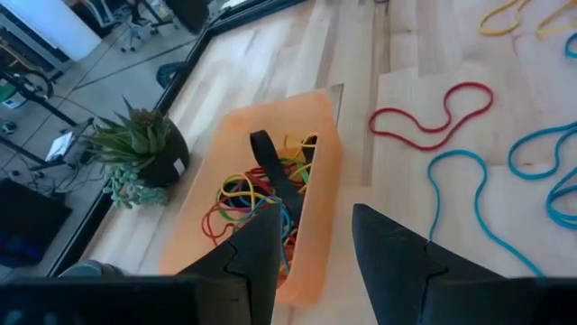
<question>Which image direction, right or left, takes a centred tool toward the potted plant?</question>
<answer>left</answer>
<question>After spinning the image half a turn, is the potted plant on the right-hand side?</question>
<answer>yes</answer>
